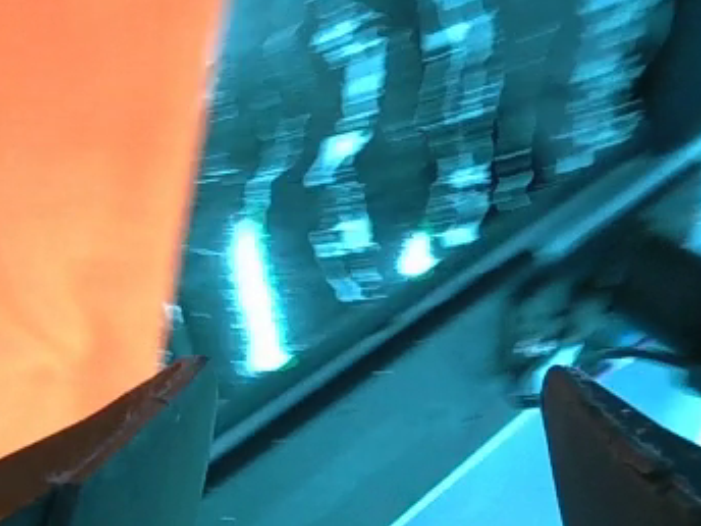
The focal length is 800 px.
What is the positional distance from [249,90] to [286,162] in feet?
0.101

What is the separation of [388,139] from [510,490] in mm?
323

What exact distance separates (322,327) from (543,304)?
0.530 feet

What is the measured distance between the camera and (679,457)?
0.096 metres

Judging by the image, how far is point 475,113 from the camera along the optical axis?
1.076ft

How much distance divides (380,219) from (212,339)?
0.082 m

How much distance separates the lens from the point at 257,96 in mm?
249

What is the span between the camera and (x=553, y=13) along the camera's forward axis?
0.333m

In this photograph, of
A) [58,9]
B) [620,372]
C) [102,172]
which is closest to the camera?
[58,9]

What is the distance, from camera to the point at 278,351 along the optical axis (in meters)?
0.310

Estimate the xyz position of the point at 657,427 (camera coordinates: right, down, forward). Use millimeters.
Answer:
(43, 23, 109)

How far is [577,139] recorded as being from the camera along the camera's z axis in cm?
39.3

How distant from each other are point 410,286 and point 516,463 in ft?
0.735

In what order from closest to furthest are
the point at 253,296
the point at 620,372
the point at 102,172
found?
the point at 102,172
the point at 253,296
the point at 620,372

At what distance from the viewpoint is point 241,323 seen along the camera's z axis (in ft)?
0.950

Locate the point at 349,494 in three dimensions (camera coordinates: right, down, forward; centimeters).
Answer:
(0.0, 11.4, 39.1)

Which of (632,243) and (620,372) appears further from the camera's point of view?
(620,372)

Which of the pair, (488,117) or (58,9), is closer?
(58,9)

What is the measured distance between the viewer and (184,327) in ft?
0.889

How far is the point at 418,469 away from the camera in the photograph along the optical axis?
1.400 ft

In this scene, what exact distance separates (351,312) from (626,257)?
20.0 cm

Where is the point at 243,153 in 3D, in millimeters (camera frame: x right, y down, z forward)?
(-34, -34, 255)
